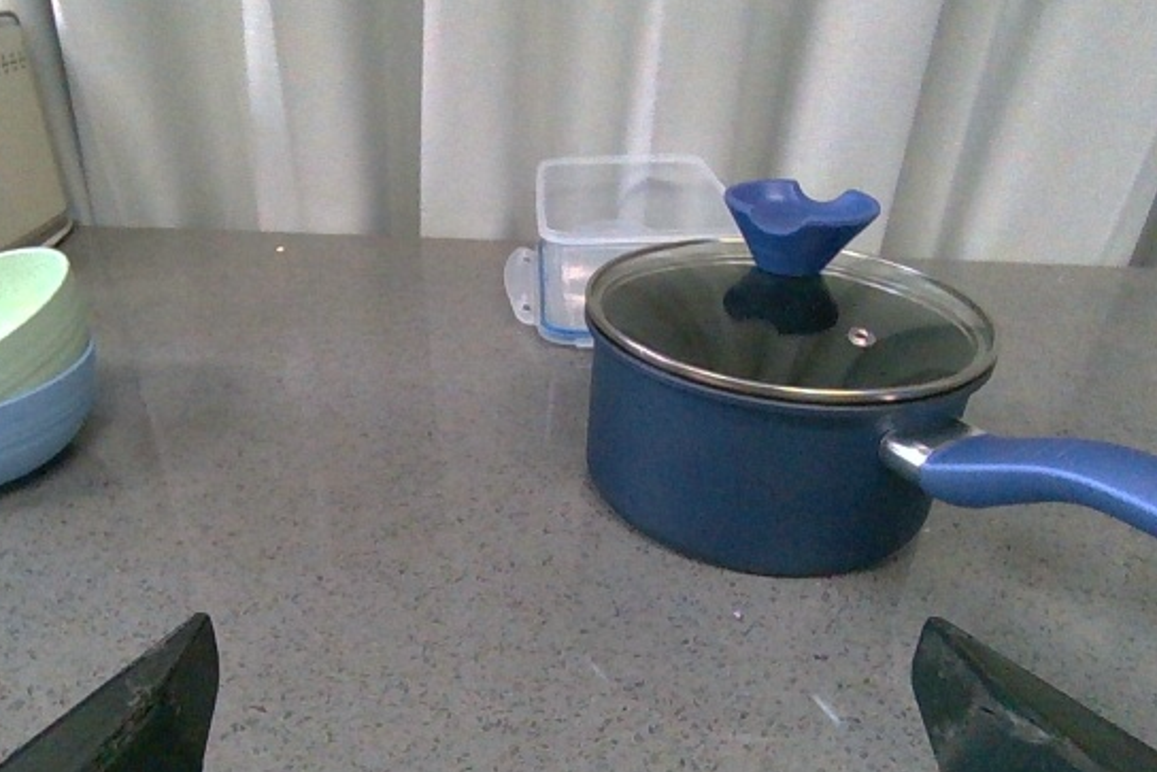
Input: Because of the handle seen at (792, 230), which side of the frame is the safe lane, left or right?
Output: left
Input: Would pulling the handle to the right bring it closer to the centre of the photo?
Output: no
